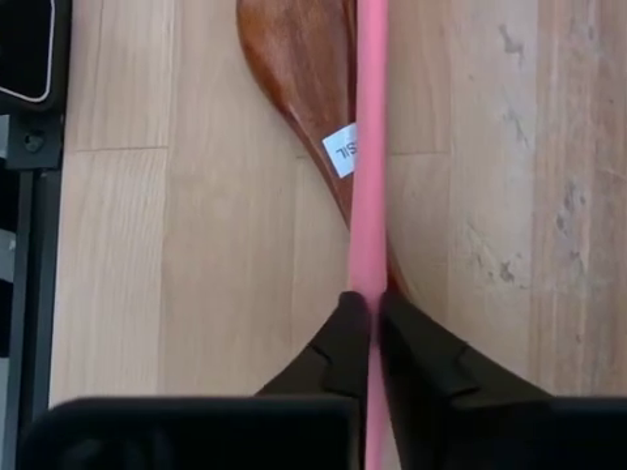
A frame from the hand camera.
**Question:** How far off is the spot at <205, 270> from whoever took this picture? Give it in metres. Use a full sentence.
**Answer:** The spot at <205, 270> lies at roughly 0.141 metres from the camera.

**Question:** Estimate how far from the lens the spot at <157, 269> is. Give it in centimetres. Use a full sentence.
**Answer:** The spot at <157, 269> sits 14.5 centimetres from the camera.

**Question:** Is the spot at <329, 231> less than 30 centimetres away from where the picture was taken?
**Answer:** Yep.

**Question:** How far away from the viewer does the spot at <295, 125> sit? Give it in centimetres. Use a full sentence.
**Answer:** In this image, the depth of the spot at <295, 125> is roughly 12.5 centimetres.

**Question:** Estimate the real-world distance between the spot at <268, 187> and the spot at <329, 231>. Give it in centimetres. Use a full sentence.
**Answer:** The actual distance between the spot at <268, 187> and the spot at <329, 231> is close to 2.5 centimetres.

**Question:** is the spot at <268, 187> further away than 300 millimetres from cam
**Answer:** Nope.

